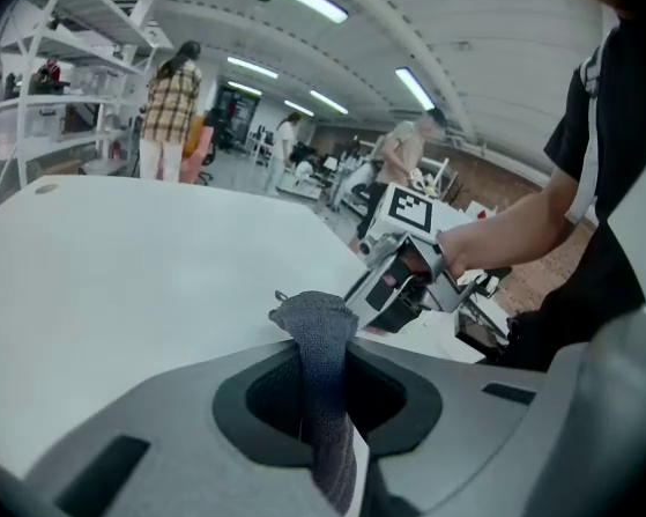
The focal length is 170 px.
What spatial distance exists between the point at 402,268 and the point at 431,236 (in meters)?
0.047

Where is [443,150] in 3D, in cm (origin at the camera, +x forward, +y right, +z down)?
(327.0, 287.1, -250.6)

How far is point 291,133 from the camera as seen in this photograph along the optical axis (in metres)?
2.685

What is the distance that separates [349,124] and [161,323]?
20.942 ft

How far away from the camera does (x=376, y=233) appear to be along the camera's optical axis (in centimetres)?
20.8

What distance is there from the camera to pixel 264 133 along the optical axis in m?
4.524

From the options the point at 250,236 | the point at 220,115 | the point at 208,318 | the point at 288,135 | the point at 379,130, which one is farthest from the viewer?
the point at 379,130

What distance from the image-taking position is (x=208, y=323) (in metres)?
0.156

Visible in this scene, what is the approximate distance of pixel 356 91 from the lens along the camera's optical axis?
3.263 metres

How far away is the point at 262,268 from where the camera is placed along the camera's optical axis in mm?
258

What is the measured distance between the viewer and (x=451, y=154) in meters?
3.129

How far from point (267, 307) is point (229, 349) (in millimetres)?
71

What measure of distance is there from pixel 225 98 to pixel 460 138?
22.040 feet

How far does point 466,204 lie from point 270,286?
167.12 inches

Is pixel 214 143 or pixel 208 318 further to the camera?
pixel 214 143

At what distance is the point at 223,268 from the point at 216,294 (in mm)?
46

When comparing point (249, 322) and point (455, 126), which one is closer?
point (249, 322)

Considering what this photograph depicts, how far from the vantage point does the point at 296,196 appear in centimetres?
380.3

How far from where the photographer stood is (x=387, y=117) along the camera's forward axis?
12.408ft

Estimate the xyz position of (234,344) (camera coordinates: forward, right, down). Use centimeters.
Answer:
(15.5, -8.8, 8.7)

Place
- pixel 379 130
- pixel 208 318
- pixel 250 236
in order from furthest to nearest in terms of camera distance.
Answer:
pixel 379 130, pixel 250 236, pixel 208 318

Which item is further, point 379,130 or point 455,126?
point 379,130

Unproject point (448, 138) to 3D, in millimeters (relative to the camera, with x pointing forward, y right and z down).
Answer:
(2810, 2722, -2529)
